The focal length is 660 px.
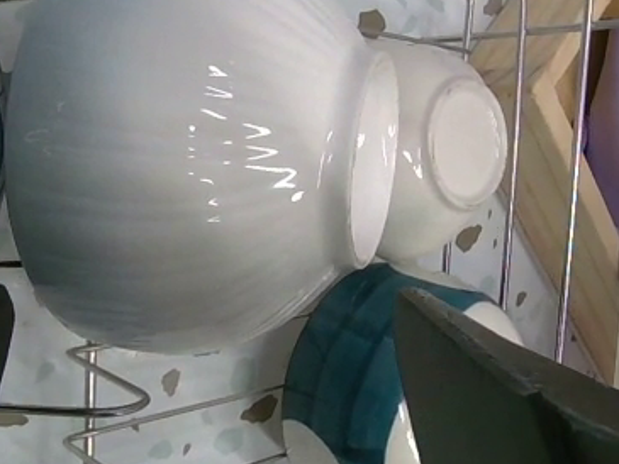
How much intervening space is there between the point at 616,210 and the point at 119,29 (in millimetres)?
368

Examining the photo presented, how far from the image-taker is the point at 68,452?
24.3cm

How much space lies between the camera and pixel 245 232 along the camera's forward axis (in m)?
0.14

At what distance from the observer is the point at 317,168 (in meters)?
0.14

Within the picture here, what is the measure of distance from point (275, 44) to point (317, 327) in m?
0.16

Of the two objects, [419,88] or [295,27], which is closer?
[295,27]

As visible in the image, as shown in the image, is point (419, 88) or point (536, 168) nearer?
point (419, 88)

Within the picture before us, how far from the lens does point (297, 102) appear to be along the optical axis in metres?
0.14

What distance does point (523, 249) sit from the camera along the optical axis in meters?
0.43

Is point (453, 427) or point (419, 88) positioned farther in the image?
point (419, 88)

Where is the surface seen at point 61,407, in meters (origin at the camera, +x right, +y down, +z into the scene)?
(-0.091, 0.065, 0.238)

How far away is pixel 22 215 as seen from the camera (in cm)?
13.0

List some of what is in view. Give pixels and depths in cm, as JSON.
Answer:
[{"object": "teal-banded bowl", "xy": [362, 424], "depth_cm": 24.4}, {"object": "white ribbed bowl", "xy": [194, 136], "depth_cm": 12.8}]

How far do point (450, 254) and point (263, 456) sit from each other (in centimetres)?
15.5

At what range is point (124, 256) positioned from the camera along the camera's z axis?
13.1 centimetres

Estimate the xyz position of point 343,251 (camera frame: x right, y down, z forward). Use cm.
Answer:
(0.7, 0.4, 15.3)

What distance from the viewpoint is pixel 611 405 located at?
0.09 meters

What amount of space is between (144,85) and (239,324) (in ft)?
0.19
